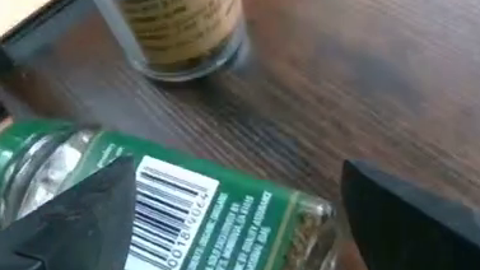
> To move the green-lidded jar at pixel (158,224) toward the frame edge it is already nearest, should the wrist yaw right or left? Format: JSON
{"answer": "right"}
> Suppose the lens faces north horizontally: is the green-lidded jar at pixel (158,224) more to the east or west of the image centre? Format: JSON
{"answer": "west"}
